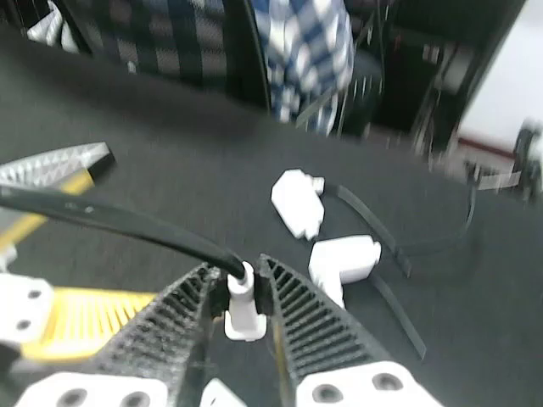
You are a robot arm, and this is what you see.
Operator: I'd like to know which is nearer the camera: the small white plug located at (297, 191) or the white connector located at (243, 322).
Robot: the white connector
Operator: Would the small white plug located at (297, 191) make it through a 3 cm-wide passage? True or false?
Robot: false
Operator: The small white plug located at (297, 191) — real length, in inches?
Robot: 2.4 in
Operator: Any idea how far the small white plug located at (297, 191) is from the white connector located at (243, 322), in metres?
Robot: 0.212 m
